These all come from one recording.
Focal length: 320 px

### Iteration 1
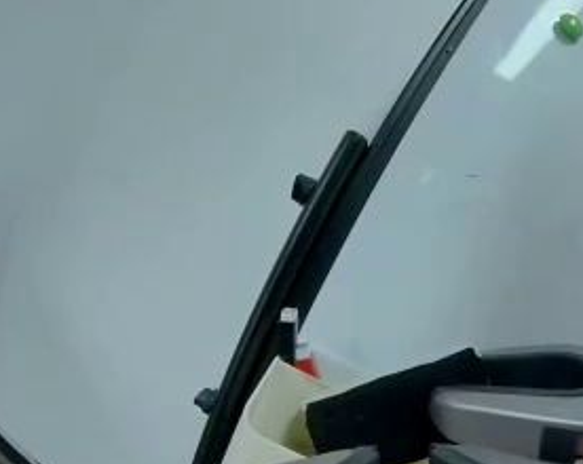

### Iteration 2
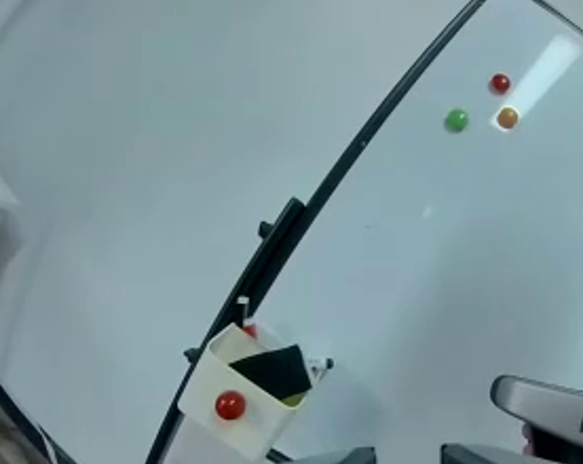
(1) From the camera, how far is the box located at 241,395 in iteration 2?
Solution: 12.5 inches
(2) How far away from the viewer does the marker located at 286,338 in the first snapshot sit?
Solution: 8.2 inches
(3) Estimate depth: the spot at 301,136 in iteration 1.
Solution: 10.8 inches
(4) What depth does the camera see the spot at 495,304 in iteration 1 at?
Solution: 8.7 inches
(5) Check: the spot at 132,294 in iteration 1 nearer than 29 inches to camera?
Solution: yes
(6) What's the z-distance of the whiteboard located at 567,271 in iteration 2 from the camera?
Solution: 13.2 inches
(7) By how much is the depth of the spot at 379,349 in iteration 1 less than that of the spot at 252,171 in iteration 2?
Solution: 9.2 inches
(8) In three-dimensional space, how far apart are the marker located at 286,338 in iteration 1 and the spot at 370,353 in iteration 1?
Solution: 3.2 inches
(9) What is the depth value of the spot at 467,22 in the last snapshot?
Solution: 17.6 inches
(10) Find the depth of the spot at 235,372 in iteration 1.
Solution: 10.1 inches
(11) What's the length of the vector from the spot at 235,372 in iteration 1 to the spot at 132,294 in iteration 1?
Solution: 4.9 inches
